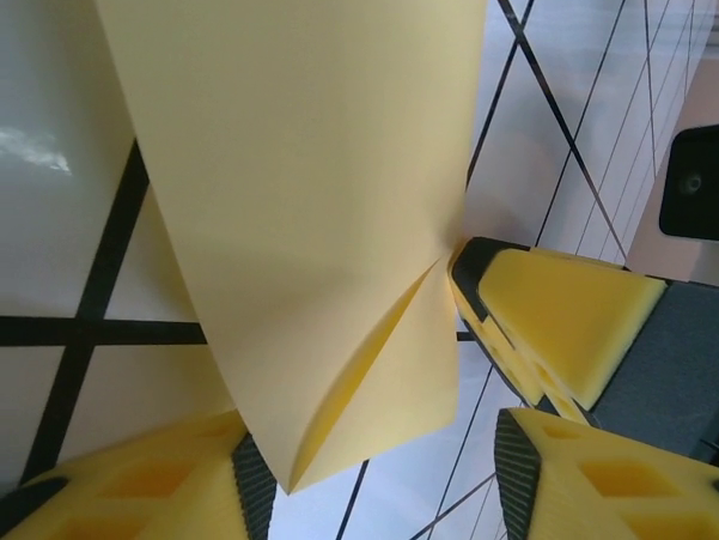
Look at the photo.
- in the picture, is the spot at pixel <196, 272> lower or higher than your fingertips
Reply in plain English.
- The spot at pixel <196, 272> is higher in the picture.
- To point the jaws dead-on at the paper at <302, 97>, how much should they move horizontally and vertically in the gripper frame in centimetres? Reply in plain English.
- Needs 1.5 centimeters to the left and 6.0 centimeters up to point at the paper at <302, 97>.
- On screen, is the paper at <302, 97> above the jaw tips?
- Yes.
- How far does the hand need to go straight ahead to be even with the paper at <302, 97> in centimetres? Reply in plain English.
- Approx. 1.6 centimeters.
